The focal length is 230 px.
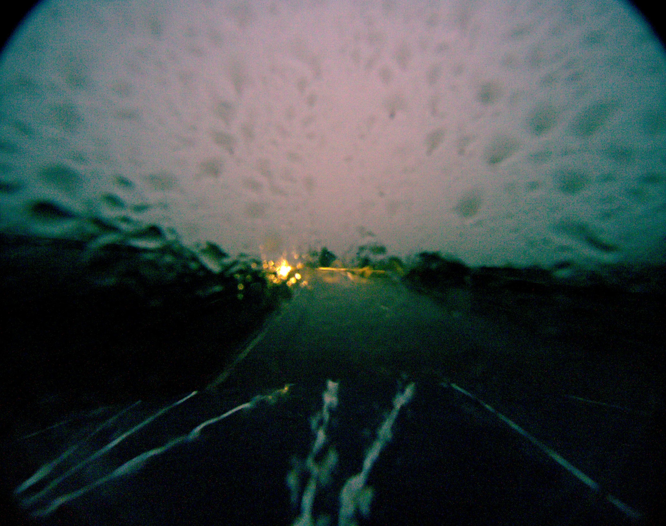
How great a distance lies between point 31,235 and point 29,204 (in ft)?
13.9

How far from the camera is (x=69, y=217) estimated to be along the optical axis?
24.5 m

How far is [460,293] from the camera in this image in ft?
36.0

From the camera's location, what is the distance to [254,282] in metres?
12.4

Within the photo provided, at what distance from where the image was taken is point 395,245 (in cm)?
286

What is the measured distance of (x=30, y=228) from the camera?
22.3 meters

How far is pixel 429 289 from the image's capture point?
41.6 feet

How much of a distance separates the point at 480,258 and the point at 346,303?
287 inches

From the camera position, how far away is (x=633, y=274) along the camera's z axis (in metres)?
5.57

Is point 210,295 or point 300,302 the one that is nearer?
point 210,295

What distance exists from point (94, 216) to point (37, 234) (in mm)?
7993

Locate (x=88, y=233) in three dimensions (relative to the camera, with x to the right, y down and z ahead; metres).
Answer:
(-26.52, -3.42, 25.21)

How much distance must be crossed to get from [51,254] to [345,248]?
165 inches

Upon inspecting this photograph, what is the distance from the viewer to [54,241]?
25780 mm

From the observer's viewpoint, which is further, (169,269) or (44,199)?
(44,199)

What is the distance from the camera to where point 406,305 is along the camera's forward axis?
879 centimetres

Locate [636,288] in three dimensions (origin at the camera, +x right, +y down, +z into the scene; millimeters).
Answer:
(7237, 537, 5594)

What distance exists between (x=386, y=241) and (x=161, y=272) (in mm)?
5572

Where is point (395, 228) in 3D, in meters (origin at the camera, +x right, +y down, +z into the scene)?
(0.74, -0.45, 2.86)

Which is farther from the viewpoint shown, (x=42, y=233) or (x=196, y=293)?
(x=42, y=233)

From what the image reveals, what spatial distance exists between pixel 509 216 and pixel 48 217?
36.6 meters

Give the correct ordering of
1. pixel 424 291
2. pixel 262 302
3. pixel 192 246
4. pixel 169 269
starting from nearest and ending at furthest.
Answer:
pixel 169 269 < pixel 262 302 < pixel 424 291 < pixel 192 246

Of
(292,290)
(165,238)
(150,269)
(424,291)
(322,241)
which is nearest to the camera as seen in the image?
(322,241)
